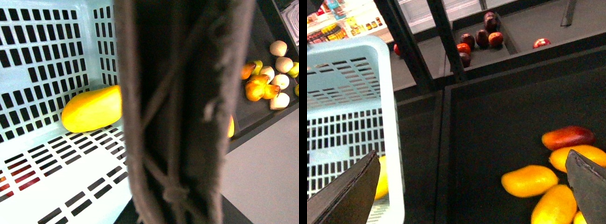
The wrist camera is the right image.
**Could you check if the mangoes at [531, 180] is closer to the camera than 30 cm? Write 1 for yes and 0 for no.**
0

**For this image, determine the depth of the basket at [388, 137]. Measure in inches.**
About 12.0 in.

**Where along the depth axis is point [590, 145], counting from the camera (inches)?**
About 21.1 in.

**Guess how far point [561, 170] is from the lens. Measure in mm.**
About 532 mm.

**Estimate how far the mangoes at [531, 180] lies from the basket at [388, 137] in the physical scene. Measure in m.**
About 0.342 m.

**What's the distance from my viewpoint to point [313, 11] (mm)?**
About 337 mm.

